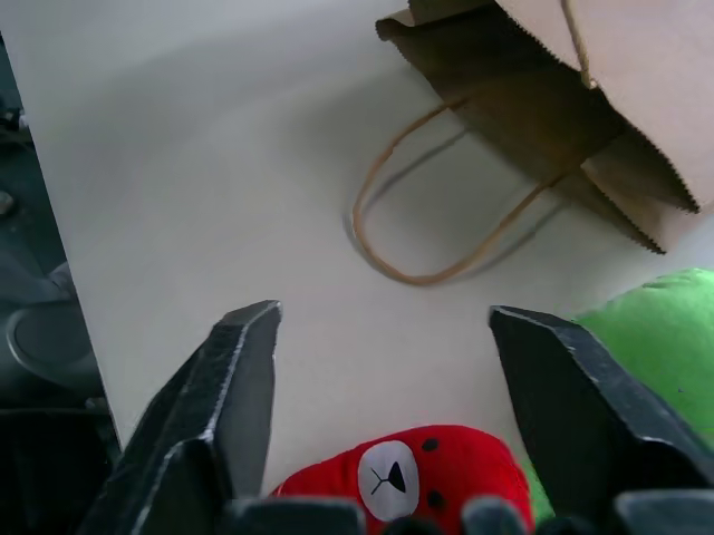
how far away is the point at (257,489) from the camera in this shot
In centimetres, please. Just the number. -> 7.2
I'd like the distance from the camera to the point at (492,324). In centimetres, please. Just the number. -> 10.8
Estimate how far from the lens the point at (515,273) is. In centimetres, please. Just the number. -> 20.8
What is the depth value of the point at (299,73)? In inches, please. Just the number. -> 11.1
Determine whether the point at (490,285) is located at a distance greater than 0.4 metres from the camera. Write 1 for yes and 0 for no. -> 0
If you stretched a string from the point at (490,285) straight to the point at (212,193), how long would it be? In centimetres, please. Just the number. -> 15.7
